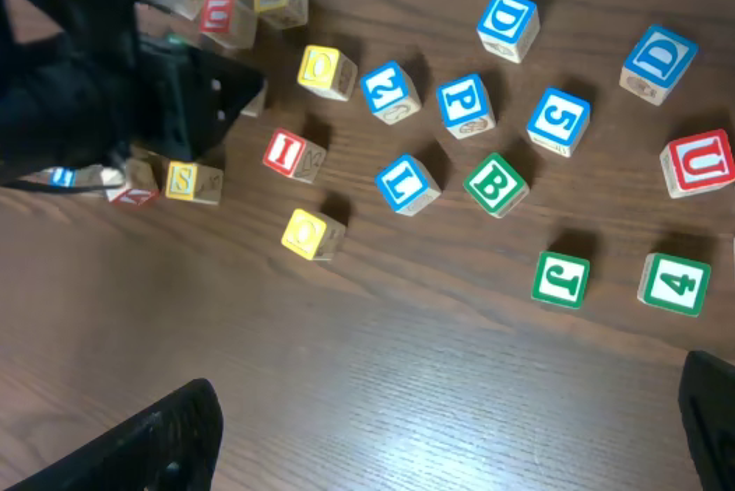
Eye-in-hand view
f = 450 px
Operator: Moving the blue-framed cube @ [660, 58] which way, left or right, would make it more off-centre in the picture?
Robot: Right.
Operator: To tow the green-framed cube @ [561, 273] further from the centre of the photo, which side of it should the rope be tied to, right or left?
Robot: Right.
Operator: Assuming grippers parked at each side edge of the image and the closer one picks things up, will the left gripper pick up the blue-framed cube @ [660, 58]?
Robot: No.
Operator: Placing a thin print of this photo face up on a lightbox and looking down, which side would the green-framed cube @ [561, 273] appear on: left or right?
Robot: Right.
